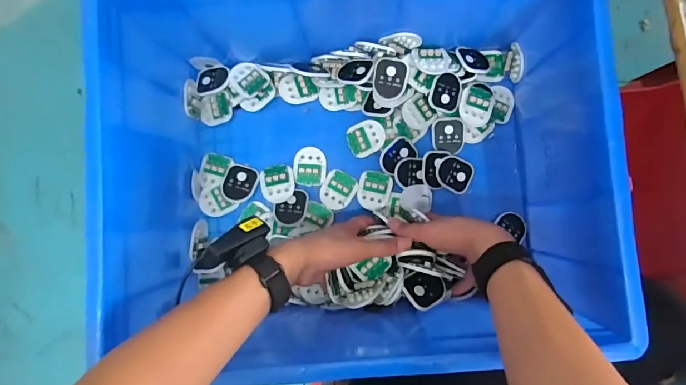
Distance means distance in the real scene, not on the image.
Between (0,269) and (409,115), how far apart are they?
131.6 centimetres

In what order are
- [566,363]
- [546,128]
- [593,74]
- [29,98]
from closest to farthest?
1. [566,363]
2. [593,74]
3. [546,128]
4. [29,98]

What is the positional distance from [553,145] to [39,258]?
1.44 meters

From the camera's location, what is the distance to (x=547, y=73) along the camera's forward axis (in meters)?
0.50

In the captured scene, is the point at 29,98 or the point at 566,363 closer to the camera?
the point at 566,363

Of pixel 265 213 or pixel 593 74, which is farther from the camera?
pixel 265 213

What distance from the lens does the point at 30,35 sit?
122.4cm

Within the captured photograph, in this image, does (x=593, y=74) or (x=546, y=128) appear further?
(x=546, y=128)

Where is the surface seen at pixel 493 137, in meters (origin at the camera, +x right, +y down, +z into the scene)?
(0.237, -0.087, 0.613)

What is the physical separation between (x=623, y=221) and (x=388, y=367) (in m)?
0.27

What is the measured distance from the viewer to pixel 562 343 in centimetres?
28.5

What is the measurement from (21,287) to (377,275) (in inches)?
49.15

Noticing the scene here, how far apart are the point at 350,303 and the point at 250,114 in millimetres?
325

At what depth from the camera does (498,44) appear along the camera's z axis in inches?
24.31

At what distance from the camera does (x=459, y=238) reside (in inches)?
16.93

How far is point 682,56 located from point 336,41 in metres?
0.41

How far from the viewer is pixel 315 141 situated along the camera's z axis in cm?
62.9

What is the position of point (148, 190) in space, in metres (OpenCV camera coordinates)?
(-0.230, -0.004, 0.496)

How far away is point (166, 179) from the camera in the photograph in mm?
537

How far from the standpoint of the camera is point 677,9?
0.32 m

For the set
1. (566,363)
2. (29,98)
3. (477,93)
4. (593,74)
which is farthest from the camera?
(29,98)

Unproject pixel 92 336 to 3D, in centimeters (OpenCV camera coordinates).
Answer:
(-23.6, 13.6, 40.5)

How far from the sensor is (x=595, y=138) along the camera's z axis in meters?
0.40
